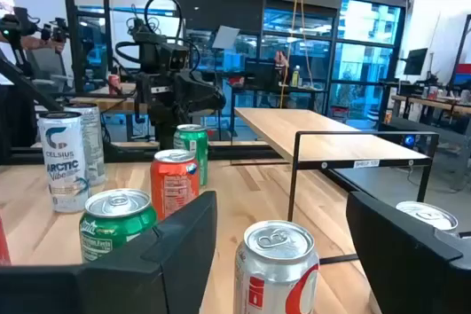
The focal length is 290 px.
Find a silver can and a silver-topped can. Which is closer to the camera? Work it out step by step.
Silver can: at (277, 260), depth ≈ 19.5 cm
Silver-topped can: at (58, 123), depth ≈ 41.3 cm
Compare the depths: 19.5 < 41.3
Closer to the camera: silver can
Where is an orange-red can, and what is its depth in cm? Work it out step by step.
Pixel: (174, 172)
Opposite edges: (152, 185), (199, 185)
Span in the image = 199 − 152 = 47 px
Actual span ≈ 6.1 cm
Distance = focal length × actual span / span in the image = 290 × 6.1 / 47 = 37.6 cm
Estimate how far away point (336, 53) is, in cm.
478.2
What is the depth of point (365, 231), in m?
0.092
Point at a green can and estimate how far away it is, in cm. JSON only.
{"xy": [119, 215], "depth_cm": 23.4}
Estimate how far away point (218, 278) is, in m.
0.348
